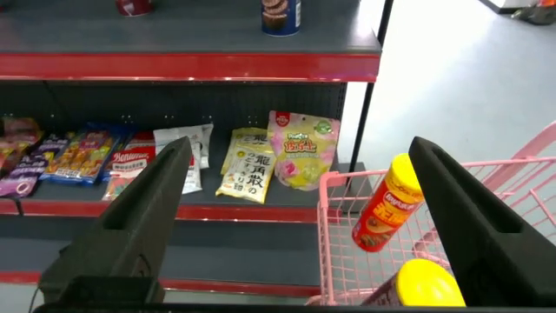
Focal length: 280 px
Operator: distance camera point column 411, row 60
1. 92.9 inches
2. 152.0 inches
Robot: 1.
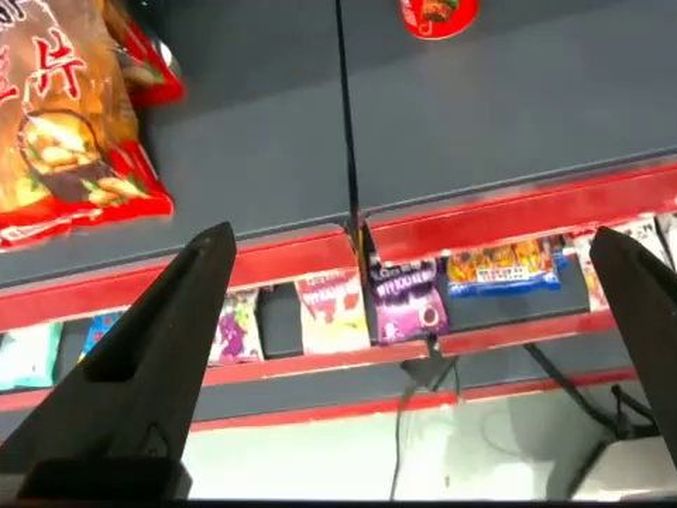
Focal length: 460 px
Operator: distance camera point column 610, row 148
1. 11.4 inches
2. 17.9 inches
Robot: 1.
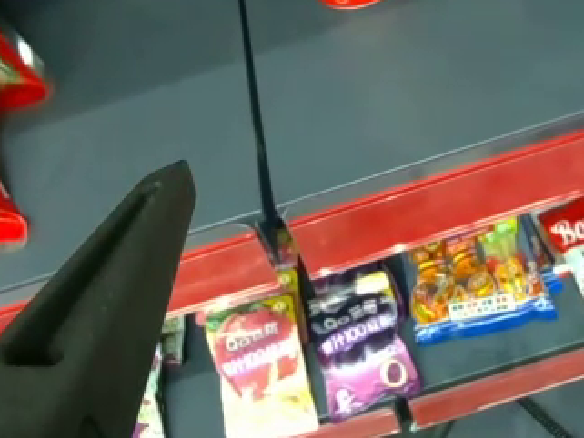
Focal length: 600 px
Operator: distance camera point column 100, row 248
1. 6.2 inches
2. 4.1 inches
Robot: 2.
